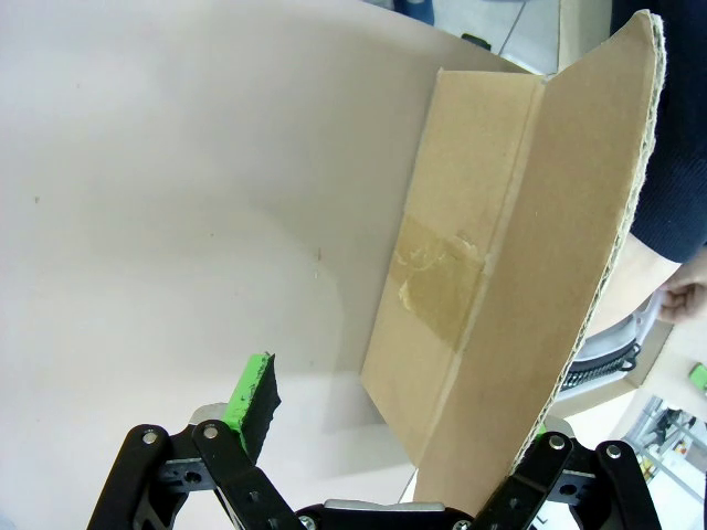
The picture puts point 473,303 at a depth of 0.187 metres.
From the lens, point 191,43 is about 0.188 metres away.
Taking depth into account, point 412,263 and point 50,156 are 0.237 metres apart.
The depth of point 412,263 is 0.257 metres.
Point 50,156 lies at roughly 0.179 metres from the camera.
Measured from the camera, point 605,163 is 0.095 metres away.
The depth of point 643,448 is 1.335 metres.
Taking depth into account, point 643,448 and point 473,303 are 1.866 metres apart.
